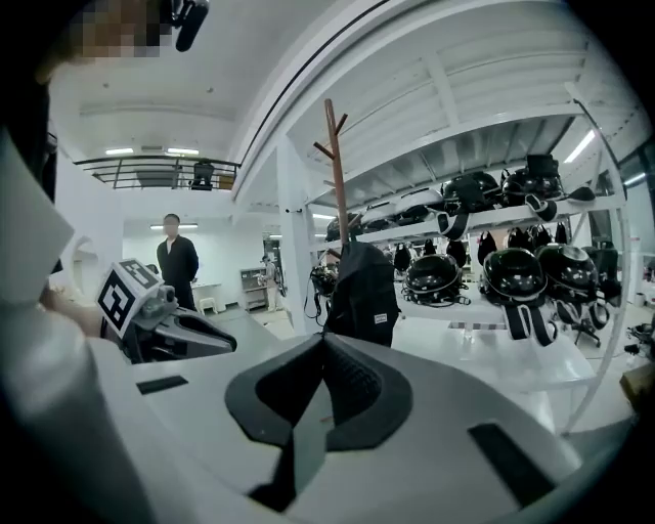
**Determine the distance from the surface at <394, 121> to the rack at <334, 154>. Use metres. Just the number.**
1.74

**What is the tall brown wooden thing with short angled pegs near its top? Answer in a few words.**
A wooden coat rack

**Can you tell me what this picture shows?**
A wide-angle view past a gripper's dark jaws shows a bright white room with a person in dark clothing standing at the back and shelves of black gear on the right.

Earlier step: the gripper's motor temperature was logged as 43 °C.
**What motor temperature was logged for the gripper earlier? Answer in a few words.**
43 °C

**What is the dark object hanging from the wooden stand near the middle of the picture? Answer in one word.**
Backpack

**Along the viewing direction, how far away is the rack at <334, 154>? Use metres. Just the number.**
0.54

